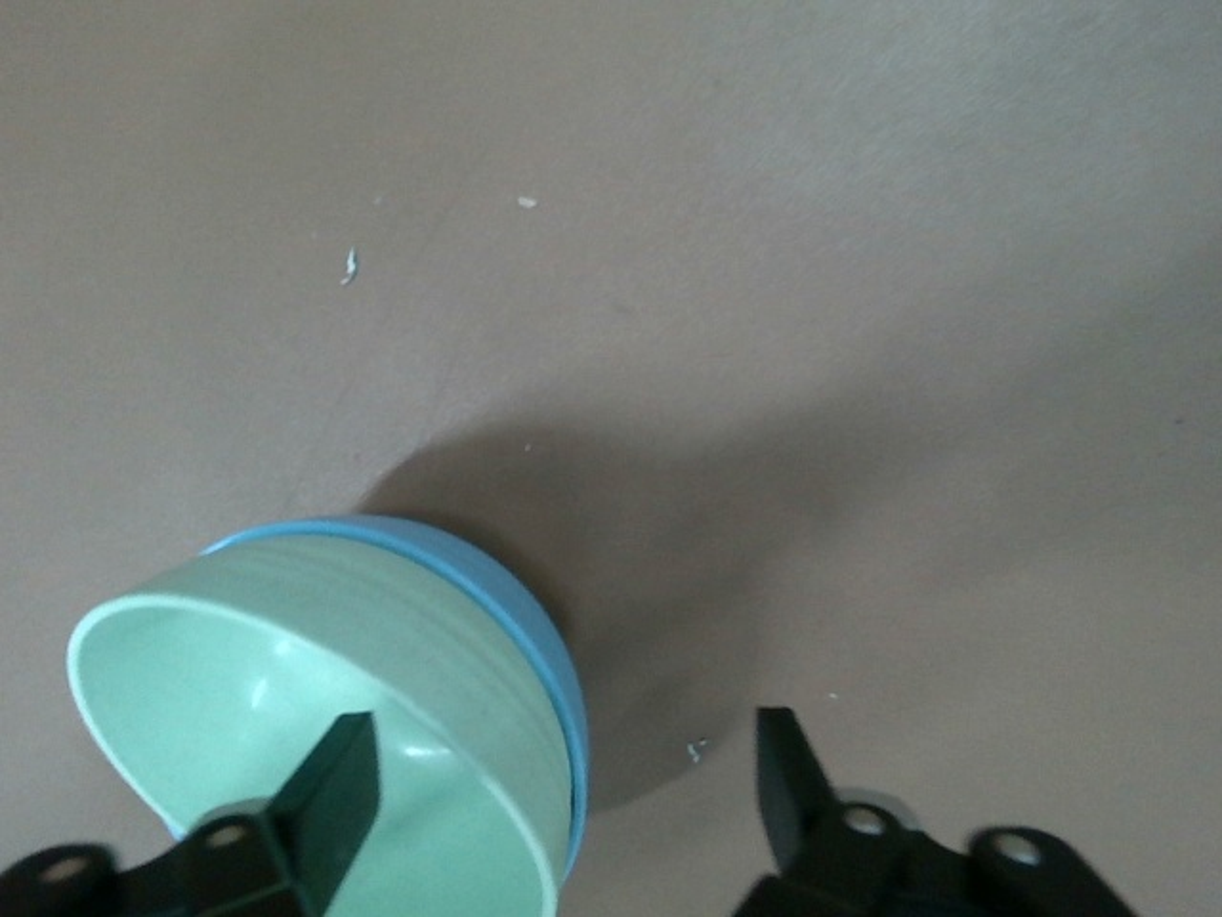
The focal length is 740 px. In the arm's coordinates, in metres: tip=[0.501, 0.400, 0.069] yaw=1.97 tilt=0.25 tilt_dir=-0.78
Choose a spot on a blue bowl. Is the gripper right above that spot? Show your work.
Blue bowl: pixel (526, 619)
Going straight down, the gripper lands at: (567, 730)
Offset right in the image ≈ -0.015 m
Offset up in the image ≈ 0.018 m
Image right, in the arm's axes = (cos(yaw), sin(yaw)) = (cos(1.97), sin(1.97)) = (-0.389, 0.921)
Image up, in the arm's axes = (-sin(yaw), cos(yaw)) = (-0.921, -0.389)
Move = offset right · image right + offset up · image up = -0.015 · (-0.389, 0.921) + 0.018 · (-0.921, -0.389) = (-0.011, -0.021) m
Goal = tip + move = (0.501, 0.400) + (-0.011, -0.021) = (0.490, 0.379) m
Distance to move = √((-0.011)² + (-0.021)²) = 0.024 m
Lined up (within 0.02 m)? 0.024 ≥ 0.02, so no
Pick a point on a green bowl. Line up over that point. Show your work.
Green bowl: pixel (289, 709)
Going straight down, the gripper lands at: (567, 730)
Offset right in the image ≈ -0.097 m
Offset up in the image ≈ -0.025 m, after correcting for the viewing angle (in raw pixels, the point is above the landing spot)
Image right, in the arm's axes = (cos(yaw), sin(yaw)) = (cos(1.97), sin(1.97)) = (-0.389, 0.921)
Image up, in the arm's axes = (-sin(yaw), cos(yaw)) = (-0.921, -0.389)
Move = offset right · image right + offset up · image up = -0.097 · (-0.389, 0.921) + (-0.025) · (-0.921, -0.389) = (0.061, -0.080) m
Goal = tip + move = (0.501, 0.400) + (0.061, -0.080) = (0.562, 0.320) m
Distance to move = √(0.061² + (-0.080)²) = 0.101 m
Lined up before moving (within 0.02 m)? 0.101 ≥ 0.02, so no
